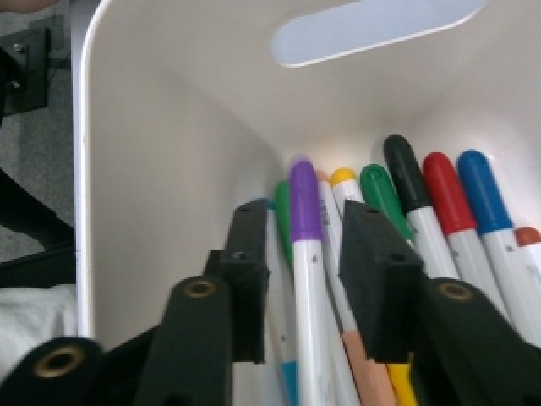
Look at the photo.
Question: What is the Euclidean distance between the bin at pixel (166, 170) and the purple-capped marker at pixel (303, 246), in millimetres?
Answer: 85 millimetres

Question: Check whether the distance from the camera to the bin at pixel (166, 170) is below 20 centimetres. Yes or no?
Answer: Yes

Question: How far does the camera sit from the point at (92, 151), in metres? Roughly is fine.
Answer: 0.08 metres

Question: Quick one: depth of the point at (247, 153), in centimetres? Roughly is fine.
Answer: 19 centimetres

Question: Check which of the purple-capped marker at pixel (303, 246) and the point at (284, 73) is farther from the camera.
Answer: The purple-capped marker at pixel (303, 246)

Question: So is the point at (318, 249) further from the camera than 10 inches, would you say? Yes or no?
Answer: No

